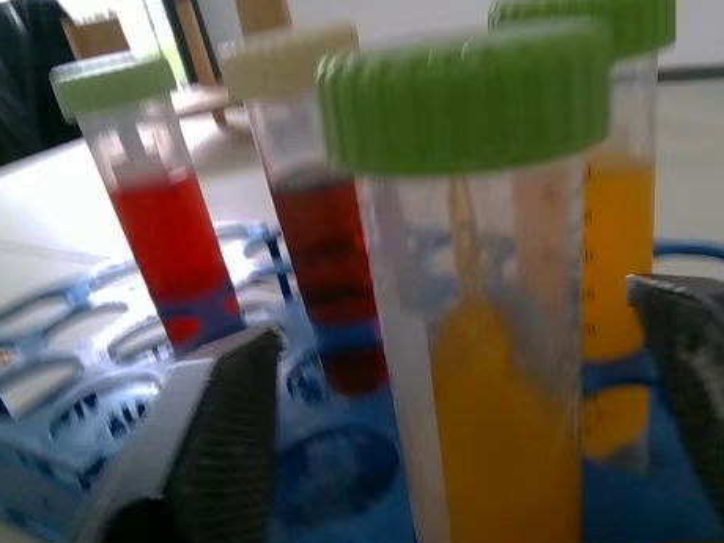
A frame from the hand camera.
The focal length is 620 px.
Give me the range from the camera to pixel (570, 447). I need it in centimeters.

~9.4cm

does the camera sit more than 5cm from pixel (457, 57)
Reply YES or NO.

YES

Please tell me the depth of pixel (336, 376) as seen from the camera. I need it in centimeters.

~16.0cm

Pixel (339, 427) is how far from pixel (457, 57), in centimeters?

~9.5cm

